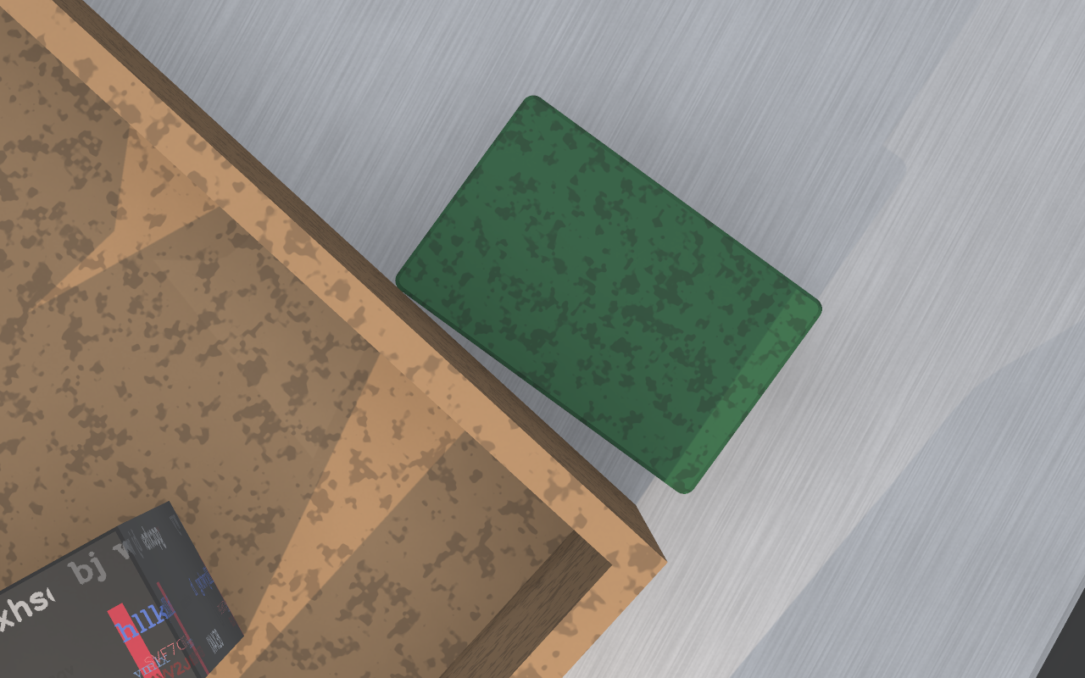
Query: Which is farther out, the spot at [516, 413] or the spot at [486, 619]?
Result: the spot at [486, 619]
Query: what is distance between the spot at [118, 436] and the sponge at pixel [609, 294]
No need to be exact.
Result: 13 centimeters
Query: How much distance separates the camera from the sponge at pixel [609, 294]? No need to be exact.
Result: 67 centimeters
Query: Checking: how far is the spot at [275, 492] from my camera right now? No need to be exact.
Result: 71 centimeters
Query: How far apart, point to point, are the spot at [69, 541] and the spot at [486, 619]? No need to be exact.
Result: 10 centimeters
Query: Camera distance of the spot at [118, 436]? No need to be exact.
Result: 71 centimeters
Query: need distance the spot at [211, 457] to the spot at [954, 225]
No need to be exact.
Result: 19 centimeters
